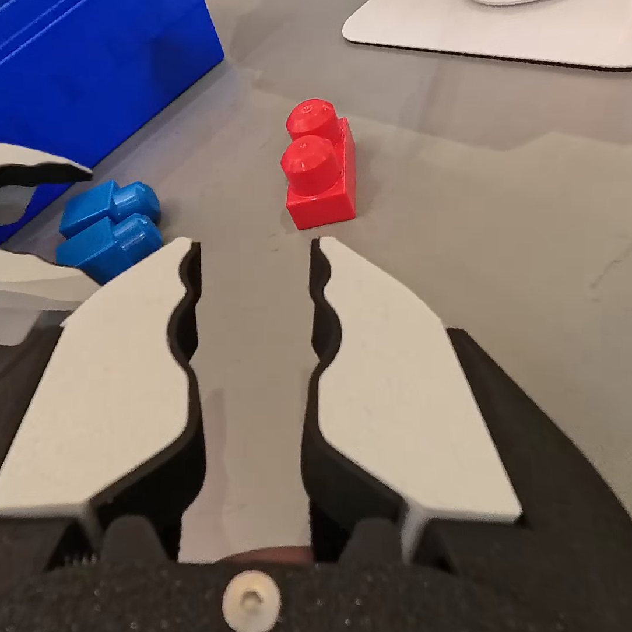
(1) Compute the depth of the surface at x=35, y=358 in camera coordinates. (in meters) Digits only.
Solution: 0.080
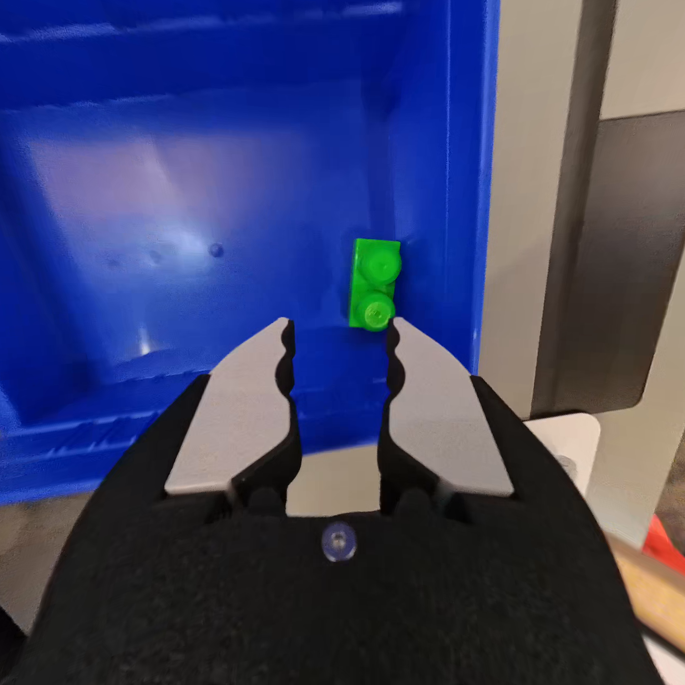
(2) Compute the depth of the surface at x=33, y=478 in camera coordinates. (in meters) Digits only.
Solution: 0.154
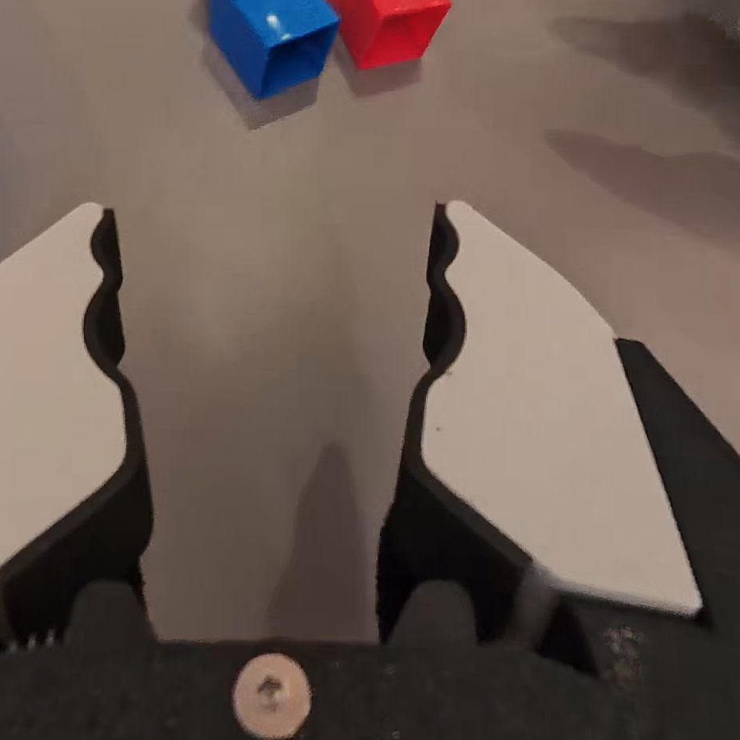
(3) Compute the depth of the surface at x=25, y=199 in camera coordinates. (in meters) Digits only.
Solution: 0.190
